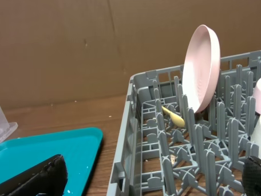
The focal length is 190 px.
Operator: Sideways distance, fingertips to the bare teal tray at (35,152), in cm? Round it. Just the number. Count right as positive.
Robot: -28
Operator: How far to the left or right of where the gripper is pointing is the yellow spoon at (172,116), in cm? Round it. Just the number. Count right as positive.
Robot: +3
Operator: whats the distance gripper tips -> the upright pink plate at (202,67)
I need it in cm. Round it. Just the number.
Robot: 35
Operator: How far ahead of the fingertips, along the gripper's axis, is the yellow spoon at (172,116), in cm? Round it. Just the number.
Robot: 23
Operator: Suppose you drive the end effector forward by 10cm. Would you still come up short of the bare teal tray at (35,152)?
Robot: Yes.
